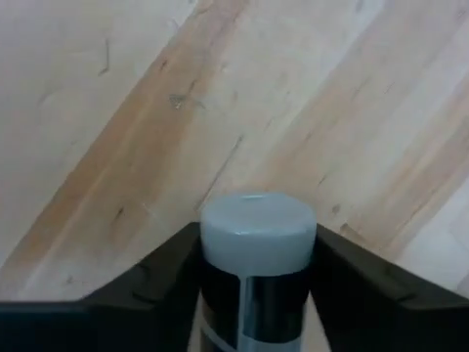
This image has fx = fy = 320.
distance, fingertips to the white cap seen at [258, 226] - 28mm
